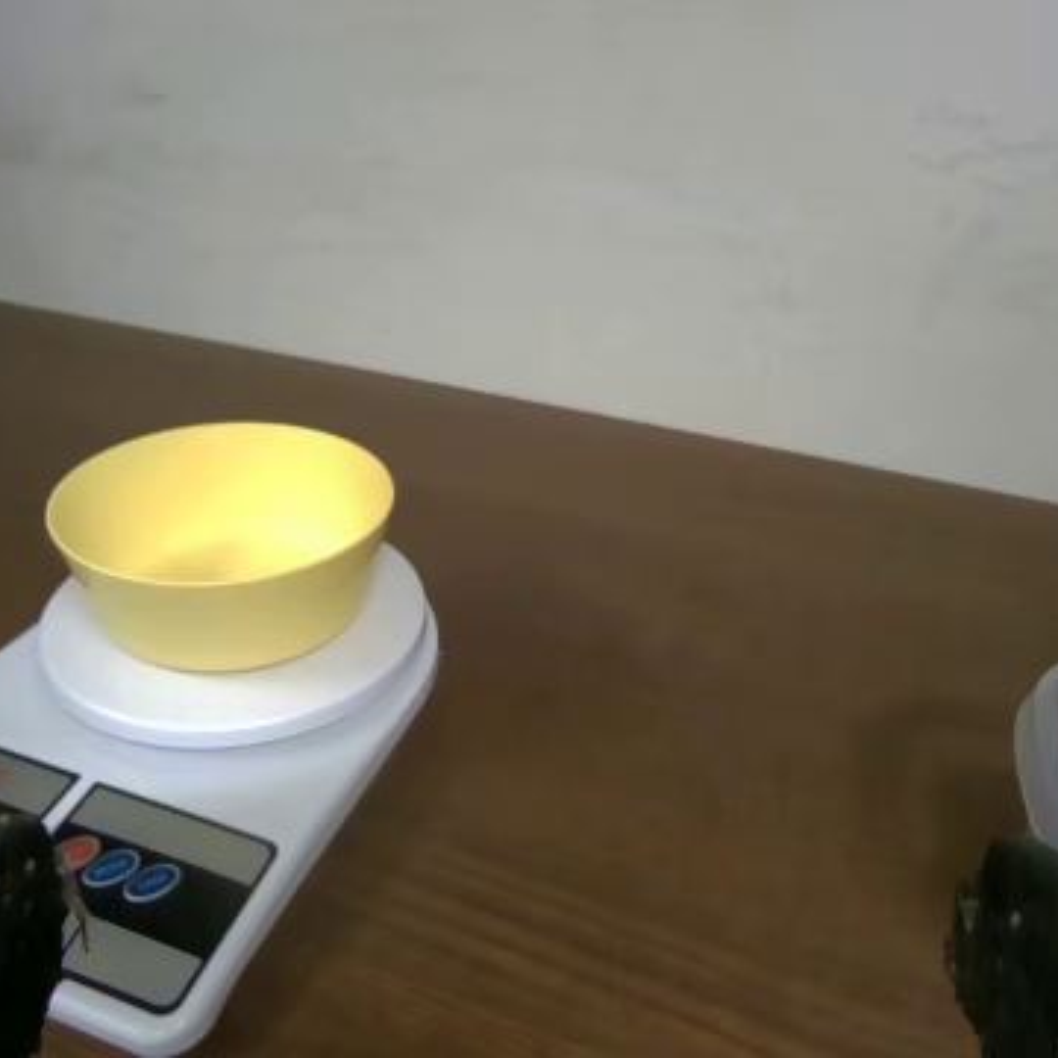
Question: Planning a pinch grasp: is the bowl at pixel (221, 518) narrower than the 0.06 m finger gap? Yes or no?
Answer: No.

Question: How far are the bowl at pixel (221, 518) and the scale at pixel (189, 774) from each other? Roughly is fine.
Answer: About 5 in.

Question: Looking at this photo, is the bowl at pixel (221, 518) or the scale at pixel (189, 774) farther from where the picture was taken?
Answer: The bowl.

